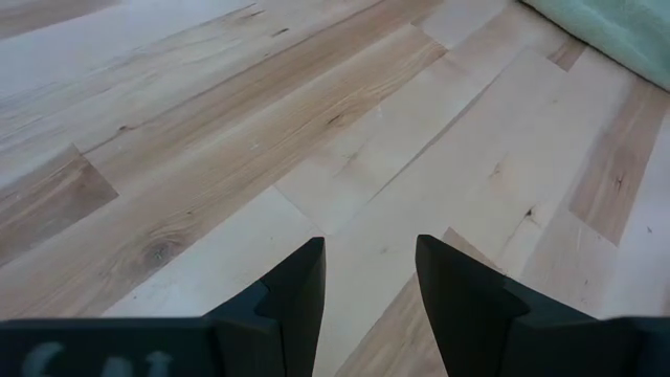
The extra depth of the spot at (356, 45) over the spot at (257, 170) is 76 millimetres.
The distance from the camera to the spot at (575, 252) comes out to 205 millimetres.
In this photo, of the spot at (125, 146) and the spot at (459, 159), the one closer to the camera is the spot at (125, 146).
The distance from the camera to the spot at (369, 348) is 153 millimetres.
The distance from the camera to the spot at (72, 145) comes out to 172 millimetres.
